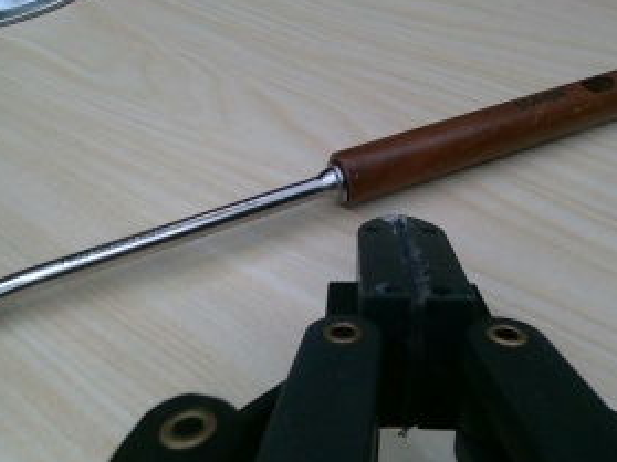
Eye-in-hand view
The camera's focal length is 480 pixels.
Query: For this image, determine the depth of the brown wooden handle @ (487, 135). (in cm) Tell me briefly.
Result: From where the picture was taken, the brown wooden handle @ (487, 135) is about 15.7 cm away.
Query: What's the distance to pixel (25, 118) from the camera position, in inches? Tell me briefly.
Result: The distance between the lens and pixel (25, 118) is 7.7 in.
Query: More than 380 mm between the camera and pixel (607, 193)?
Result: No
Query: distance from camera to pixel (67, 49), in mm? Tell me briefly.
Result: Pixel (67, 49) lies at roughly 223 mm from the camera.
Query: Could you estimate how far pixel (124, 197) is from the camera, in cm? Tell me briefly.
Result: The camera is separated from pixel (124, 197) by 16.8 cm.
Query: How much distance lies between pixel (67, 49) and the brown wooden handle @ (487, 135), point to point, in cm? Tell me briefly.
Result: As the crow flies, pixel (67, 49) to the brown wooden handle @ (487, 135) is 18.8 cm.
